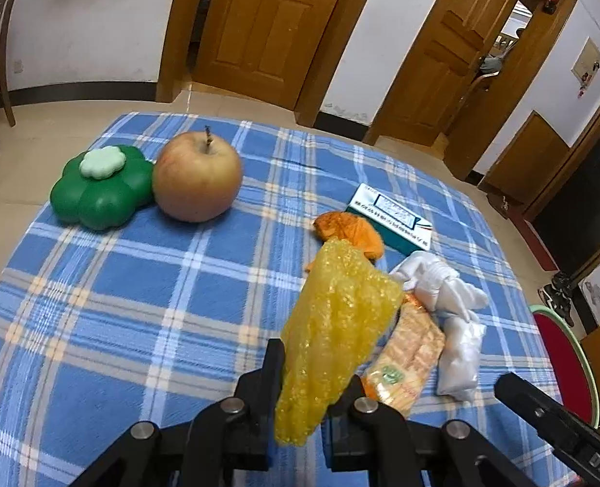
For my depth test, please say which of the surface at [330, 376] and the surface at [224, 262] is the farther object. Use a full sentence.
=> Comparing the surface at [330, 376] with the surface at [224, 262], the object at greater depth is the surface at [224, 262].
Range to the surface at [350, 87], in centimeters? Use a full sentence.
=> The picture puts the surface at [350, 87] at a depth of 160.1 cm.
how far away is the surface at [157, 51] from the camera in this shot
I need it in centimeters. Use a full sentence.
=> The surface at [157, 51] sits 127.9 cm from the camera.
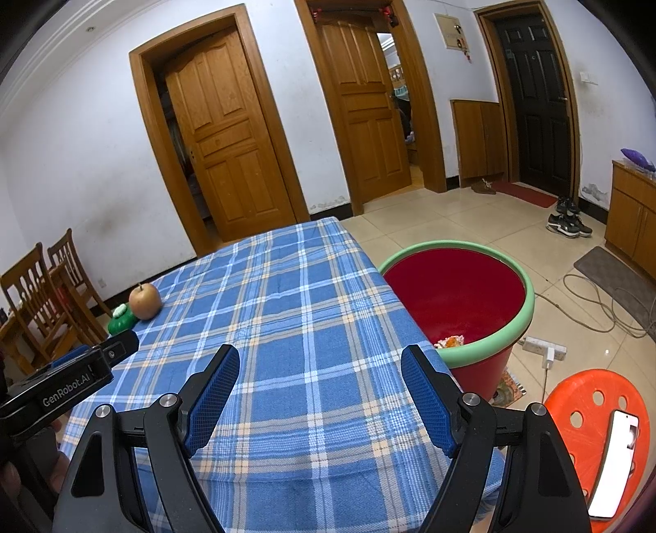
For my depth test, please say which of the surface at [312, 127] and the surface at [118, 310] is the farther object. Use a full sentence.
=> Comparing the surface at [312, 127] with the surface at [118, 310], the object at greater depth is the surface at [312, 127].
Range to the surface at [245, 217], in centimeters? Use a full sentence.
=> The picture puts the surface at [245, 217] at a depth of 219.3 cm.
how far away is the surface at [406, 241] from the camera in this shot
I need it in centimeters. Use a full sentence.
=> The surface at [406, 241] sits 152.8 cm from the camera.
